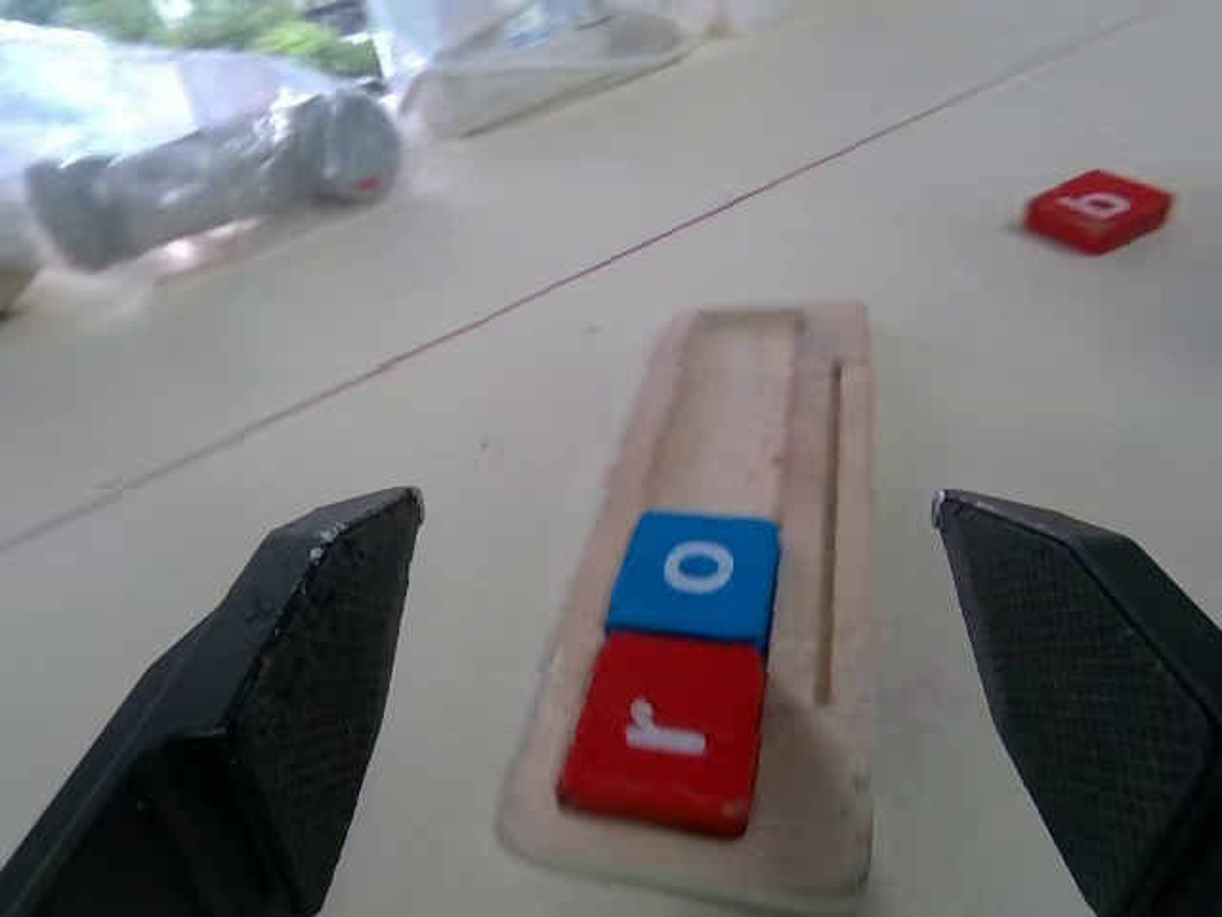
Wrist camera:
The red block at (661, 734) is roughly 1.3 in across.
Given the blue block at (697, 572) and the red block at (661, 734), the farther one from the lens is the blue block.
